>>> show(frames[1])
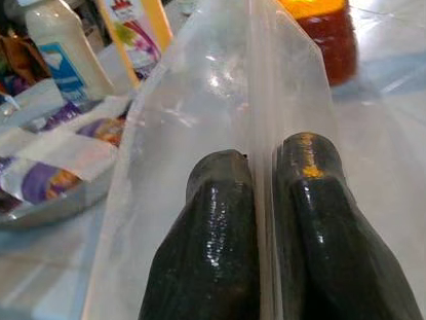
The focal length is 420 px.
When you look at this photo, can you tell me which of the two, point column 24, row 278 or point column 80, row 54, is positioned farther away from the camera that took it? point column 80, row 54
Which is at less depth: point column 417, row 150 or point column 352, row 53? point column 417, row 150
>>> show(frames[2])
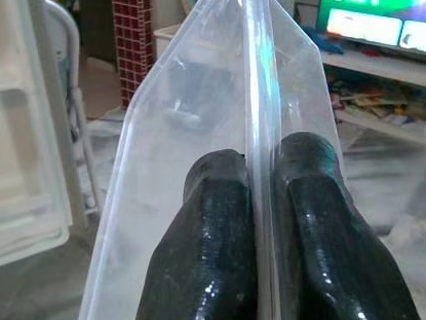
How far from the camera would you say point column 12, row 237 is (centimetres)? 77.7 centimetres
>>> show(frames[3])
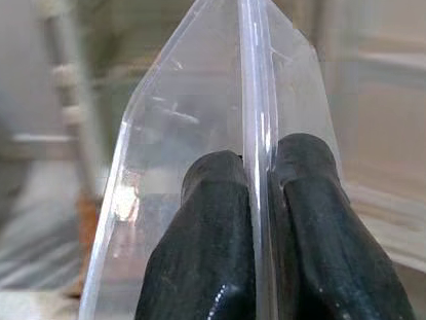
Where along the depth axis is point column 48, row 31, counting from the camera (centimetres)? 64.2 centimetres
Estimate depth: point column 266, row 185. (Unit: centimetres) 8.4 centimetres
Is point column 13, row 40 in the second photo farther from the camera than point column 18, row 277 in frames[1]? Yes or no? yes
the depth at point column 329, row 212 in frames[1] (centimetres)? 6.7 centimetres
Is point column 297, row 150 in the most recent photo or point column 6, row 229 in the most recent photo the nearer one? point column 297, row 150 in the most recent photo
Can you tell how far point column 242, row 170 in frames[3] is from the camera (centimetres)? 8.0 centimetres
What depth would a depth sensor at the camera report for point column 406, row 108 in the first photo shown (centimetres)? 26.8 centimetres
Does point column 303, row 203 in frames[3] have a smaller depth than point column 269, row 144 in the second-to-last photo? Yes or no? yes
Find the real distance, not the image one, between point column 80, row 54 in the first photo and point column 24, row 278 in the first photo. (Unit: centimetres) 23.8 centimetres
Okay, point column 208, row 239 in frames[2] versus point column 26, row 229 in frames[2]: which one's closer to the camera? point column 208, row 239 in frames[2]
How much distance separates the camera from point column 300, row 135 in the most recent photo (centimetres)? 8.9 centimetres
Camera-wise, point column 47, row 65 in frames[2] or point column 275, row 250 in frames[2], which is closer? point column 275, row 250 in frames[2]
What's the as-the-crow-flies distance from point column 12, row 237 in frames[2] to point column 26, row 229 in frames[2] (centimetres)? 2.8 centimetres
